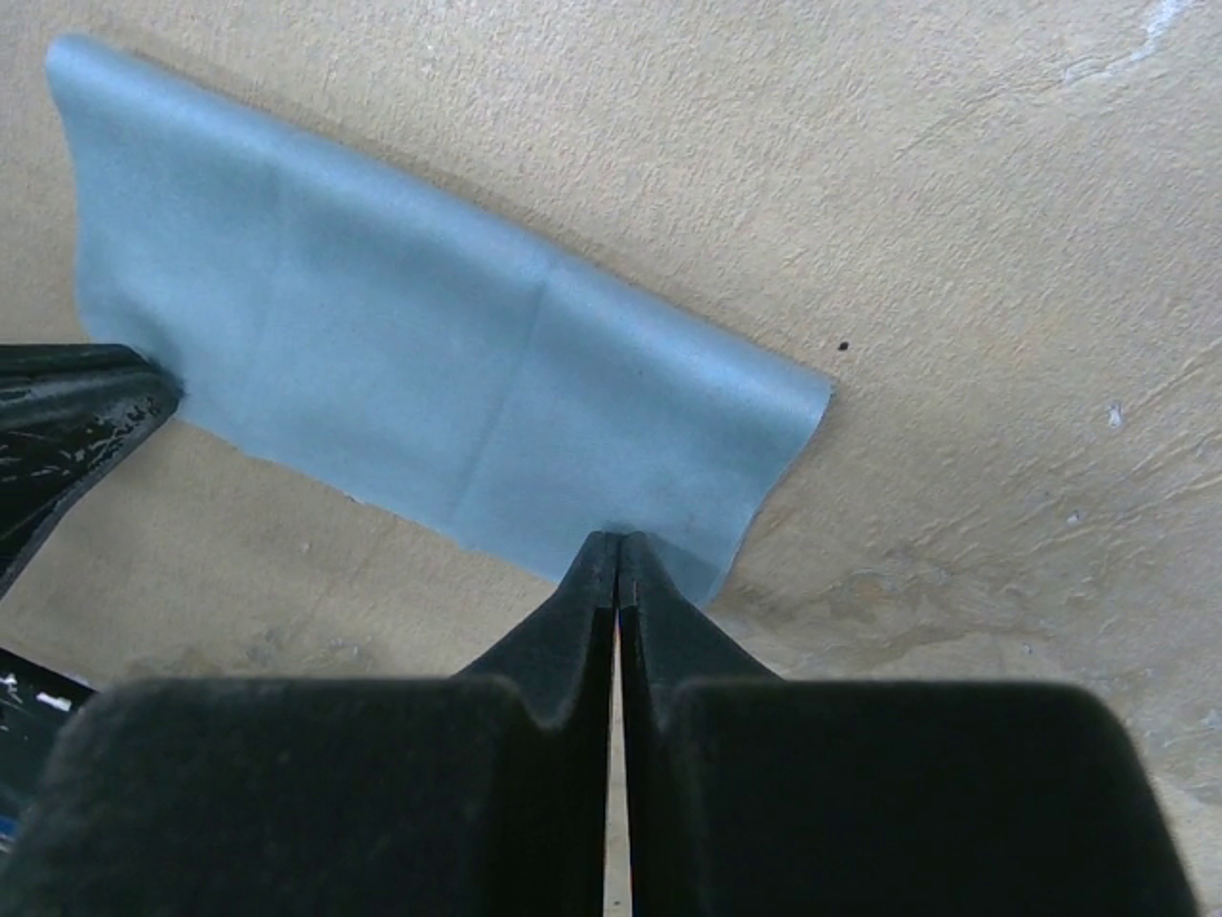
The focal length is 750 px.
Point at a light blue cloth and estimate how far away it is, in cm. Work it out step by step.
Position in the image: (375, 335)
Edges: (78, 205), (760, 501)
Span in pixels = sqrt((760 - 78)^2 + (501 - 205)^2) = 743 px
True span: about 14.2 cm
Distance = focal length * true span / span in pixels = 750 * 14.2 / 743 = 14.3 cm
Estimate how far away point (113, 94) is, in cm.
12.5
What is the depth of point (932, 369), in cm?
12.8
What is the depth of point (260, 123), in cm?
12.6
